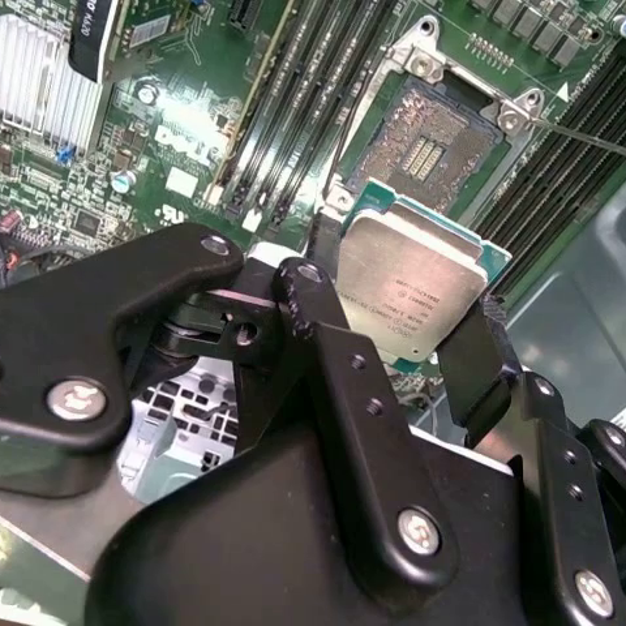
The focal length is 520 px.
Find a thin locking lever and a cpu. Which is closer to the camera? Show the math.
Thin locking lever: pixel (590, 138), depth ≈ 23.3 cm
Cpu: pixel (412, 290), depth ≈ 14.6 cm
Compare the depths: 14.6 < 23.3
Answer: cpu
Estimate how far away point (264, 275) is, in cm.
11.5
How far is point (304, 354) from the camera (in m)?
0.091
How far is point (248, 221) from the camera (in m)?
0.242
